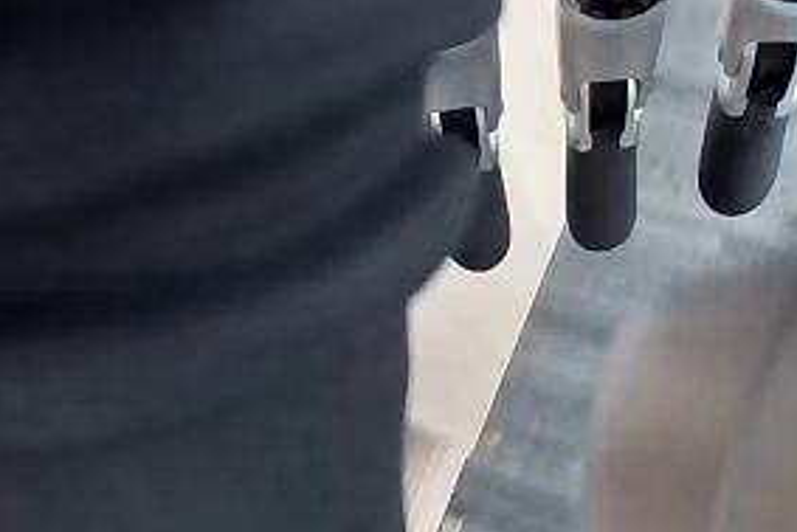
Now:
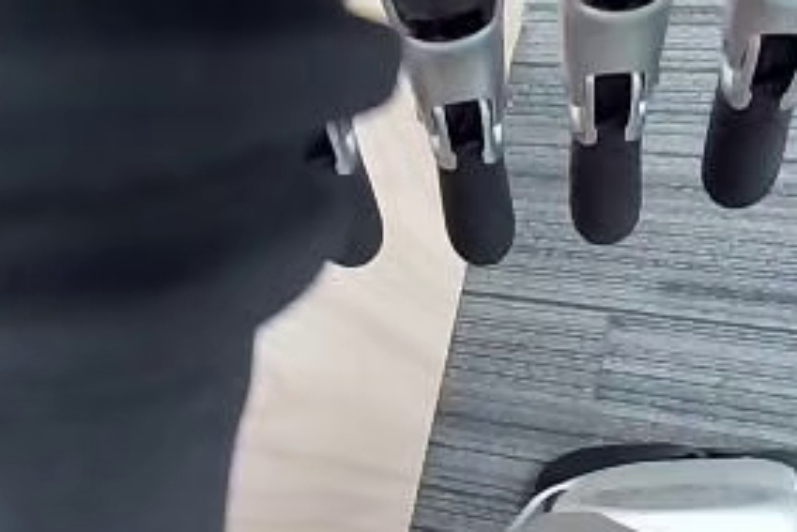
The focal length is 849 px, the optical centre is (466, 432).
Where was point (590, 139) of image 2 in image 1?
on the gripper
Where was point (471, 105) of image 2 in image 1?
on the gripper
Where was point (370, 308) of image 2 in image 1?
hidden
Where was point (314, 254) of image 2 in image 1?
on the gripper
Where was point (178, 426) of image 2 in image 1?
on the gripper
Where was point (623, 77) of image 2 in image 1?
on the gripper
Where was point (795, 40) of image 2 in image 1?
on the gripper
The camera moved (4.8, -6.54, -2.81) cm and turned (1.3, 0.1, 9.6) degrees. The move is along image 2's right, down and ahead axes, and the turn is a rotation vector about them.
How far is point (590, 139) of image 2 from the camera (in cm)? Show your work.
Same point in image 1: it moves with the camera, so can't triangulate
Depth ≈ 18.4 cm
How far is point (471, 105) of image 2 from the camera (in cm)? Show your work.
Same point in image 1: it moves with the camera, so can't triangulate
Depth ≈ 15.9 cm
